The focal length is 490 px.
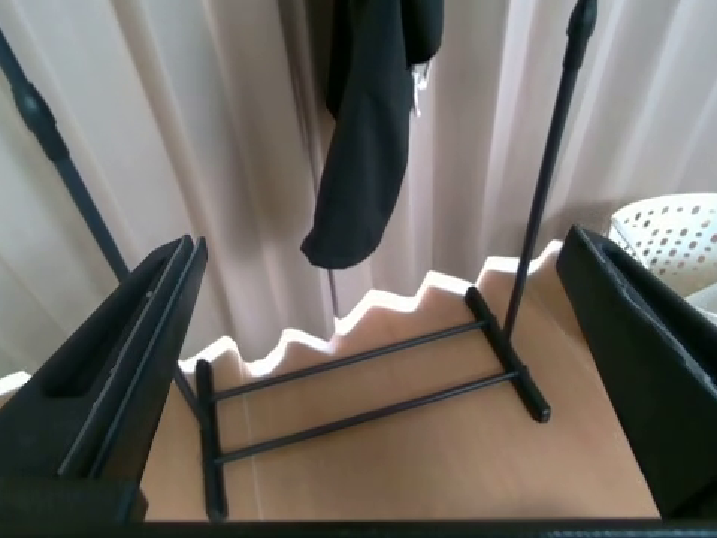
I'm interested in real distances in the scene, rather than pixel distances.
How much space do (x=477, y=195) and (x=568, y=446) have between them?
2.000 feet

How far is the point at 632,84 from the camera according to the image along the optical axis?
1.09 metres

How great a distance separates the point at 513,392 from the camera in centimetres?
119.3

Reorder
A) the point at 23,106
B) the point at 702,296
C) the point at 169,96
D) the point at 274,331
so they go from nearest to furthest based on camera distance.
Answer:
the point at 23,106 < the point at 169,96 < the point at 702,296 < the point at 274,331

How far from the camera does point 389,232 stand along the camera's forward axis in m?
1.23

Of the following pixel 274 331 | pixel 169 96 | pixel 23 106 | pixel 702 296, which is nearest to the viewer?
pixel 23 106

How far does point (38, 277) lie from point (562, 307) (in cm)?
131.2

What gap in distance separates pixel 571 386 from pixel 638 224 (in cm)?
42.7

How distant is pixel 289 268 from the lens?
1.20 meters

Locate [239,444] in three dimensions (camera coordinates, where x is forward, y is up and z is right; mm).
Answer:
(1142, -417, -282)

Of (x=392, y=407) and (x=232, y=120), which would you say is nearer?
(x=232, y=120)

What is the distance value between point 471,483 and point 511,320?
38.6cm

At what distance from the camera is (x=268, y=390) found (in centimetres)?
124.1

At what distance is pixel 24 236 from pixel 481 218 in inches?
40.17

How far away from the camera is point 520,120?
1107mm

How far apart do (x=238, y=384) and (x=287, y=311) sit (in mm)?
229

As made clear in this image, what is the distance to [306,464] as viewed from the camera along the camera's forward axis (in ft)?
3.61

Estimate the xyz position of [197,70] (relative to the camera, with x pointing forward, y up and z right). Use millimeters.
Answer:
(825, 341, -276)

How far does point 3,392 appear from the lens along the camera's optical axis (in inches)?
50.44

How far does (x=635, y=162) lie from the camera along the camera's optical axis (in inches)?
49.57

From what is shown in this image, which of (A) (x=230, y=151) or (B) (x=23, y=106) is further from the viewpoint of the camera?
(A) (x=230, y=151)

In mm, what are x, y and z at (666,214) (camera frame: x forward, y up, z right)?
(1194, 133, 751)
